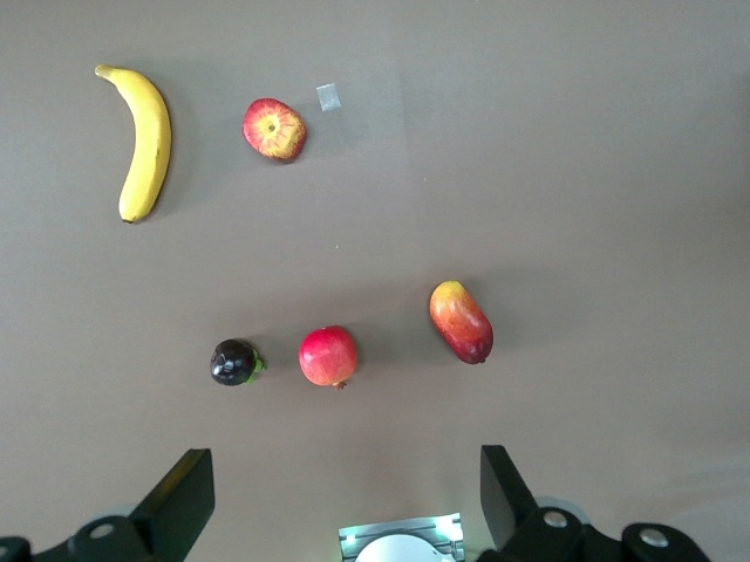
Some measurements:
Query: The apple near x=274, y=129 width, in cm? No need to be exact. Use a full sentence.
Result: The breadth of the apple near x=274, y=129 is about 7cm.
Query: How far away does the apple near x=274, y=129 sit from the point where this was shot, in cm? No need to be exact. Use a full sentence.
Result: Looking through the camera, the apple near x=274, y=129 is about 53cm away.
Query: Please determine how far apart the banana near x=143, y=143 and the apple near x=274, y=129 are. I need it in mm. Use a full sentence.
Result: The straight-line distance between the banana near x=143, y=143 and the apple near x=274, y=129 is 172mm.
